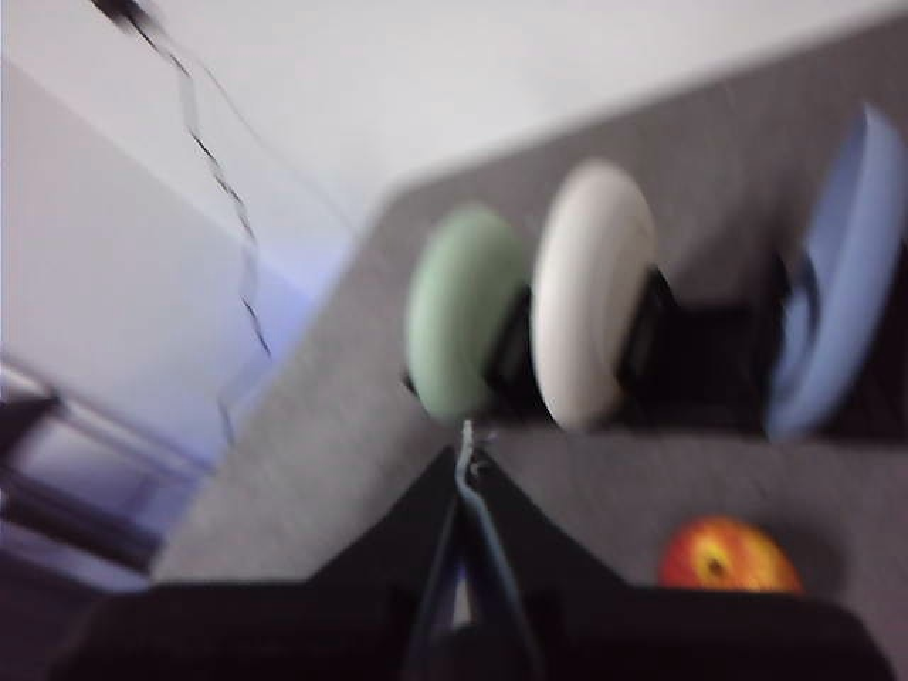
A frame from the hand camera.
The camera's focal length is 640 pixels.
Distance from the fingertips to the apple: 28.6 centimeters.
